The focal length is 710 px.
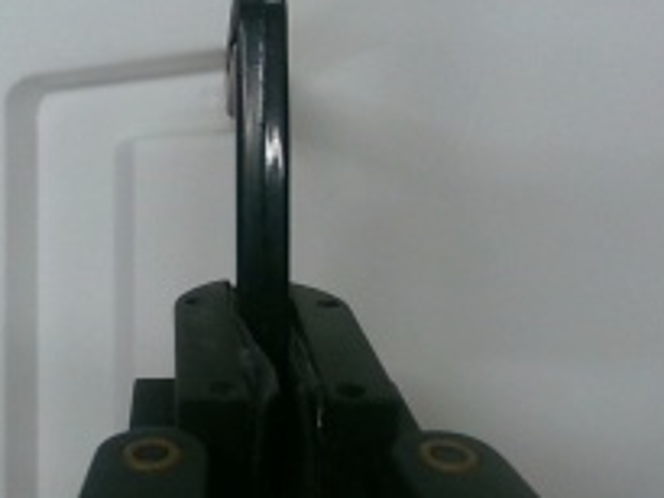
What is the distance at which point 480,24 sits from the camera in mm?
176

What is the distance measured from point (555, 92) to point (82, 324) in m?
0.129

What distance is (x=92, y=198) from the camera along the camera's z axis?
185 millimetres

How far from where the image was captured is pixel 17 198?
7.25 inches

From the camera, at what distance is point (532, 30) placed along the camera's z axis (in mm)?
175

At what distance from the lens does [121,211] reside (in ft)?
0.603

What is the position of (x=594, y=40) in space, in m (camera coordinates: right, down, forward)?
(0.056, -0.045, 0.172)

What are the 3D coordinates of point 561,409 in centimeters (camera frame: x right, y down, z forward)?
(5.0, 3.6, 16.7)

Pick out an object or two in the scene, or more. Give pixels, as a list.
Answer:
- lid (561,156)
- thin black handle (257,121)

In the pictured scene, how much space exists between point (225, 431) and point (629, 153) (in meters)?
0.124

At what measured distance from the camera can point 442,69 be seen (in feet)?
0.579

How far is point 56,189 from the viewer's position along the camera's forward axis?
0.187 metres

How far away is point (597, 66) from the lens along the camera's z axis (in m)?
0.171
